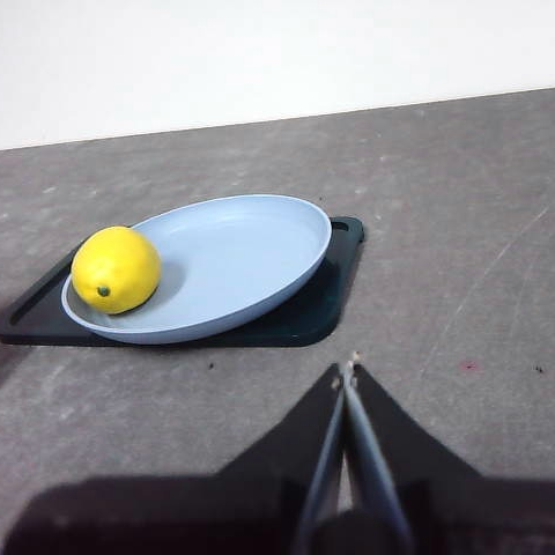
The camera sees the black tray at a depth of 40.1 cm.
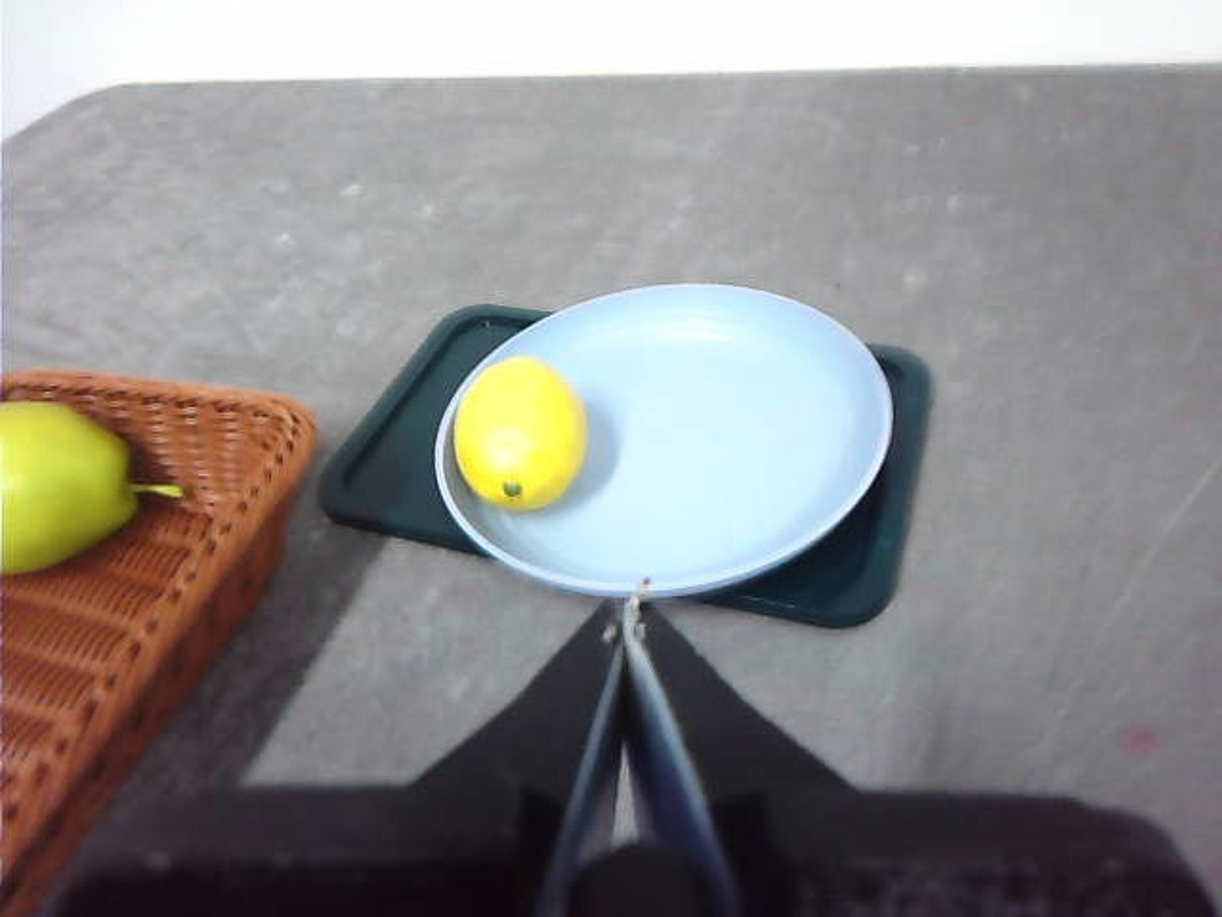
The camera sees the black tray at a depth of 41.0 cm.
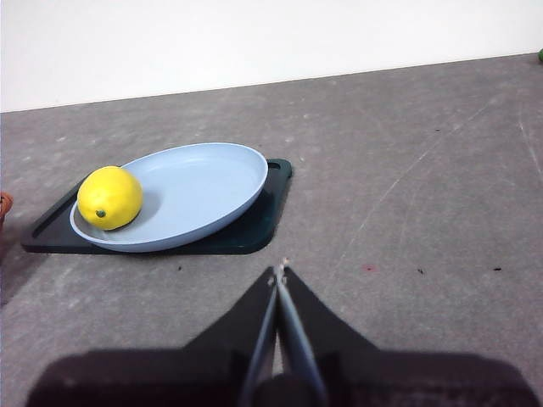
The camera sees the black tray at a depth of 39.8 cm.
